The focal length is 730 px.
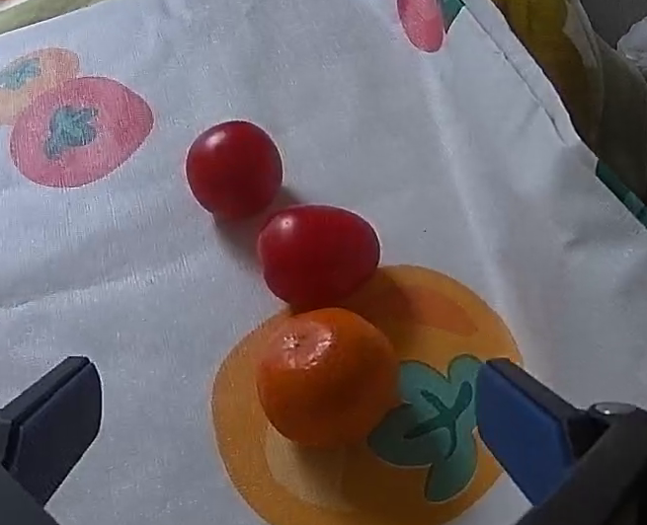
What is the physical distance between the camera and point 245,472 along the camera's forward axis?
0.625 feet

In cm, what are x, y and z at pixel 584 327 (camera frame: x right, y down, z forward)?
(6.3, 1.6, 17.0)

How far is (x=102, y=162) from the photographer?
0.260 metres

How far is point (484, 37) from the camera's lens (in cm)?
22.3

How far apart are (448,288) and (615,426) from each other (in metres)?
0.129

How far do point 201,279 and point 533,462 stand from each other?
0.143m

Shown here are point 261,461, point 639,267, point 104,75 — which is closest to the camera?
point 639,267

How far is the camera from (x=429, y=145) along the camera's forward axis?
0.829 feet

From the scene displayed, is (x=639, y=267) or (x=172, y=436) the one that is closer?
(x=639, y=267)

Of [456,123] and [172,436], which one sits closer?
[172,436]

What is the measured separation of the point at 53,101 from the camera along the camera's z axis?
11.12 inches

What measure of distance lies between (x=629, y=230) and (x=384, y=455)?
8.5cm

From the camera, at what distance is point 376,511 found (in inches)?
7.18

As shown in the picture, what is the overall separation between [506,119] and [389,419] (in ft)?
0.295

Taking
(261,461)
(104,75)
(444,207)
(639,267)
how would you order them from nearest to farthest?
(639,267)
(261,461)
(444,207)
(104,75)

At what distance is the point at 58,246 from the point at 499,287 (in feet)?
0.474

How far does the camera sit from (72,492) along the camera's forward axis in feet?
0.620

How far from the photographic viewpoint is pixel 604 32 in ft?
2.795

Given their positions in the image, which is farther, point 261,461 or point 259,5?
point 259,5

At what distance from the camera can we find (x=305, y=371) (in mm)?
178

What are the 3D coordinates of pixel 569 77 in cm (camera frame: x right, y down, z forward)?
(20.1, -14.7, 56.2)

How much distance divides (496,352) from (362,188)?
0.074 meters

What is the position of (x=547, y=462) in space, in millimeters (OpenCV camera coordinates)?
(33, 29, 102)
